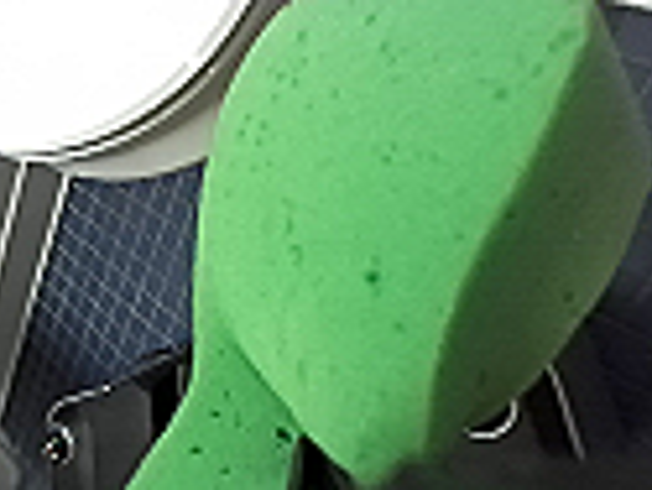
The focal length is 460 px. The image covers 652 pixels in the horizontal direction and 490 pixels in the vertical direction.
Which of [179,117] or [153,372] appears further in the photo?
[153,372]

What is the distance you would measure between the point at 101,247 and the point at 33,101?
2.333ft

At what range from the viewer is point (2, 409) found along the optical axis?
1.14m

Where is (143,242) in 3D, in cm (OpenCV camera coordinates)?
(-37.1, -0.5, 88.7)

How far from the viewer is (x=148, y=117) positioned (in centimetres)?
27.1

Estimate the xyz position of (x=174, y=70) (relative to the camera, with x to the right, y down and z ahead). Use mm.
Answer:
(-86, -100, 252)

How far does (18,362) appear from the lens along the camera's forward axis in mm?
1096

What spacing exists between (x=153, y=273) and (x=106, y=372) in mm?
271

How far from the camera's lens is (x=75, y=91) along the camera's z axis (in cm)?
28.4

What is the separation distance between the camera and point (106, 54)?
0.889ft

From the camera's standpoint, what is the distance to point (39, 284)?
1.05 meters

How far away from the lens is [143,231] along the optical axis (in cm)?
88.7

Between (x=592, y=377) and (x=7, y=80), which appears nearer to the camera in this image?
(x=7, y=80)

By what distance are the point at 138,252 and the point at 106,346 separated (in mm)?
232

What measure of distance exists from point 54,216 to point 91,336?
30.3 centimetres

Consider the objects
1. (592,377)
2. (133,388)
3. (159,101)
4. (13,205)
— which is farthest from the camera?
(13,205)

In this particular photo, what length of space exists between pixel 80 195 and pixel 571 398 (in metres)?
0.99

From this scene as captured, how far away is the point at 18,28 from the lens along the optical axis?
305mm

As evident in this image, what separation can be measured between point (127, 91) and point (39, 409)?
112.1 cm

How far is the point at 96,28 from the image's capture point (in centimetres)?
27.4

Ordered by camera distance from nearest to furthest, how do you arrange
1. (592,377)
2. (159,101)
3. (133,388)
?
(159,101) < (592,377) < (133,388)

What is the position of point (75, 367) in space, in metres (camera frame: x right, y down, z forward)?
(-0.583, 0.287, 0.995)

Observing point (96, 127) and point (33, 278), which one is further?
point (33, 278)
